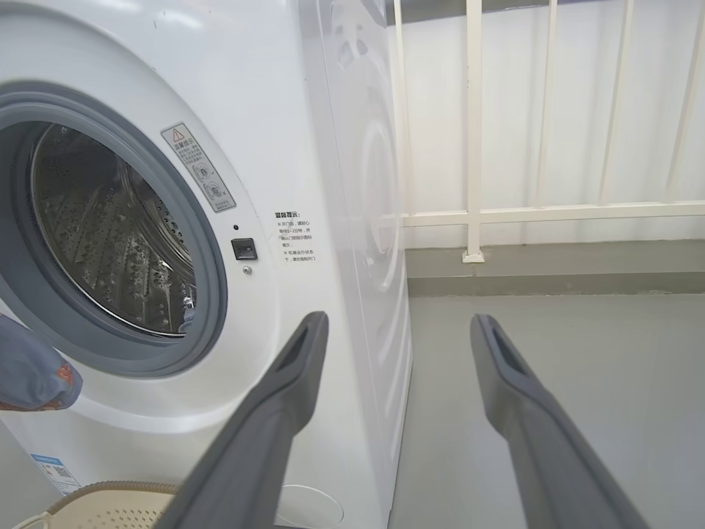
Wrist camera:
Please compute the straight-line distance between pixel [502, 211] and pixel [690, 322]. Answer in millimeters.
536

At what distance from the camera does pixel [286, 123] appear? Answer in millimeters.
279

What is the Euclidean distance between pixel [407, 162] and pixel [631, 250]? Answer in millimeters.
751

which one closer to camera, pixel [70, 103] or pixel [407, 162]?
pixel [70, 103]

